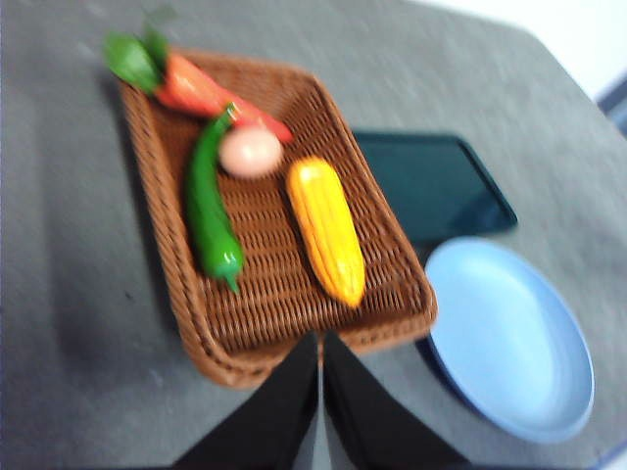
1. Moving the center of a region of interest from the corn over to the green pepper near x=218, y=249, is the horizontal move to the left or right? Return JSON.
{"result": "left"}
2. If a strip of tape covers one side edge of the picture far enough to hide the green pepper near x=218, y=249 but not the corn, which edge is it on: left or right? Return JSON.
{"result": "left"}
